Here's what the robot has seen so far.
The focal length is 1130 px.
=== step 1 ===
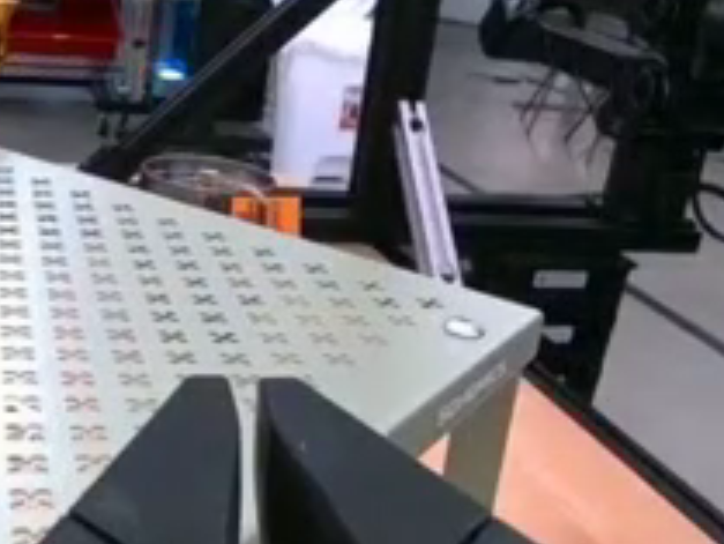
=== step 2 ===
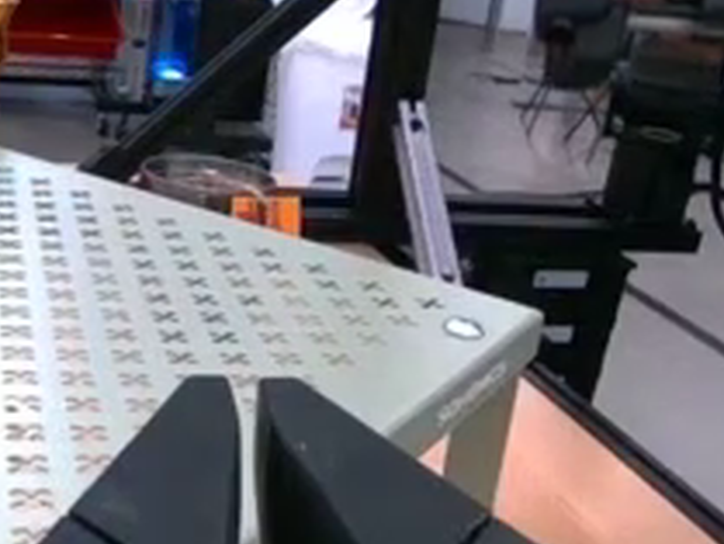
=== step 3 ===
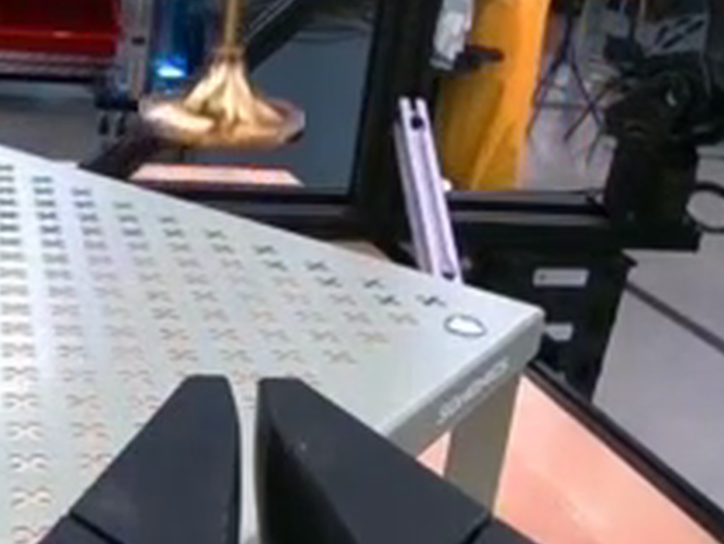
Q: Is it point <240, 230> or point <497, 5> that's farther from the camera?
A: point <497, 5>
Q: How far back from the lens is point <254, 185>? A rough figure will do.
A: 88 cm
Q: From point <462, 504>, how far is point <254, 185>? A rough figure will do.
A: 81 cm
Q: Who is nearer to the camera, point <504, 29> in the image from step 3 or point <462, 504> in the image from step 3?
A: point <462, 504> in the image from step 3
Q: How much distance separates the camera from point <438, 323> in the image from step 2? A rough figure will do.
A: 27 cm
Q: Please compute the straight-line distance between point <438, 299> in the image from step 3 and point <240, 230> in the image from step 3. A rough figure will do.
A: 6 cm
